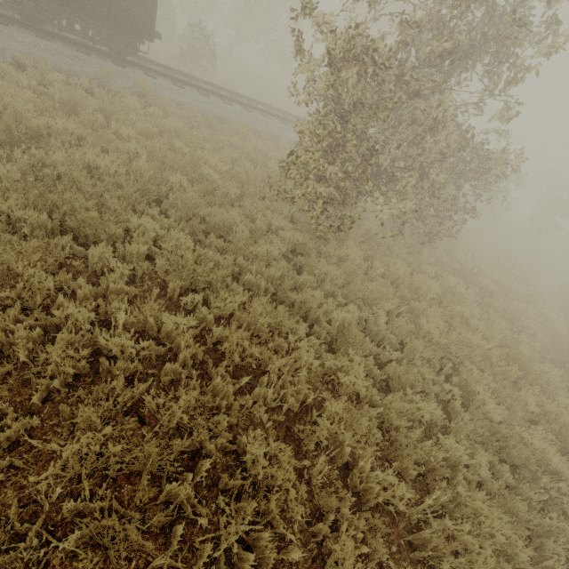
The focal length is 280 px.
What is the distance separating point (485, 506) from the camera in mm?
3342

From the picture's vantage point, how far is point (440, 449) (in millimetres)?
4312

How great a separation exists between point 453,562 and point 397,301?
476cm

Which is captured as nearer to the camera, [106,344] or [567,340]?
[106,344]

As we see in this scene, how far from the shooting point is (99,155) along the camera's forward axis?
6262 millimetres

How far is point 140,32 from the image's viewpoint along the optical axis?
9445mm

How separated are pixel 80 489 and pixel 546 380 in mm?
9149

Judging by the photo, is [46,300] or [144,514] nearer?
[144,514]

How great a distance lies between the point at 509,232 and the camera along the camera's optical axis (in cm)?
1928

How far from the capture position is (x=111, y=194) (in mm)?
5160

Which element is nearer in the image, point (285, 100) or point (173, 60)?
point (173, 60)

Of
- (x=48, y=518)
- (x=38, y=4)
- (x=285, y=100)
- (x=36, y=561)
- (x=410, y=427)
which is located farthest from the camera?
(x=285, y=100)

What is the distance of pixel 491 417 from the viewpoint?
17.0 ft

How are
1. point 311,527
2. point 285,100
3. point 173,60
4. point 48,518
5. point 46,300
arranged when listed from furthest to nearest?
point 285,100, point 173,60, point 46,300, point 311,527, point 48,518

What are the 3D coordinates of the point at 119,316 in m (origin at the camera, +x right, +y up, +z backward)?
(-2.12, -0.41, -3.65)

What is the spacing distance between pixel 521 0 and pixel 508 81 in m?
1.68

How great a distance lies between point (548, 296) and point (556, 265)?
8557 mm

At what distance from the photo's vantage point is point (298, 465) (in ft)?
11.5

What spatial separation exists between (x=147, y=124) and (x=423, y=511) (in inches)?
394

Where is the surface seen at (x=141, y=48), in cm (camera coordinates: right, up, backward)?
(-768, 1270, -1530)

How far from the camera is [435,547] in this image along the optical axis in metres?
3.24

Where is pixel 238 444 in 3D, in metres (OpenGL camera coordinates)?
(-0.53, -1.85, -3.27)

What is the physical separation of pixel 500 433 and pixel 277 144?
11705 millimetres
